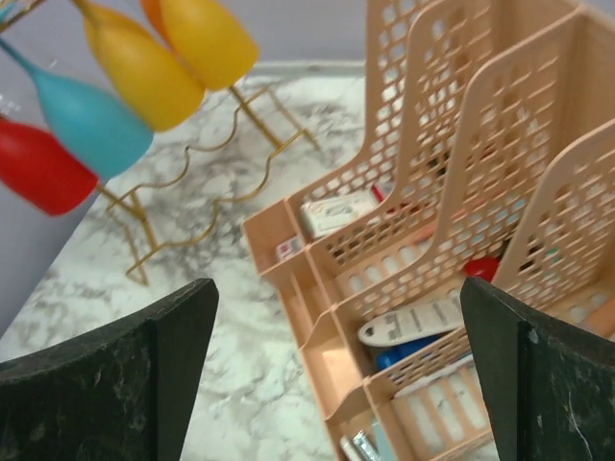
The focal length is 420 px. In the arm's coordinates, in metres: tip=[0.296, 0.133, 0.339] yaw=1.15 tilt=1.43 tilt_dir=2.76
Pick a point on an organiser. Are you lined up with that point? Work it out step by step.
Organiser: at (569, 156)
Going straight down, the gripper lands at: (455, 416)
Offset right in the picture ~ 0.103 m
Offset up in the picture ~ 0.086 m
Picture right, in the arm's axes = (cos(yaw), sin(yaw)) = (cos(1.15), sin(1.15)) = (0.408, 0.913)
Picture up, in the arm's axes = (-sin(yaw), cos(yaw)) = (-0.913, 0.408)
Move = offset right * picture right + offset up * picture up = 0.103 * (0.408, 0.913) + 0.086 * (-0.913, 0.408) = (-0.036, 0.129) m
Goal = tip + move = (0.296, 0.133) + (-0.036, 0.129) = (0.260, 0.262) m
Distance to move = sqrt((-0.036)**2 + 0.129**2) = 0.134 m
Lined up (within 0.02 m)? 0.134 >= 0.02, so no
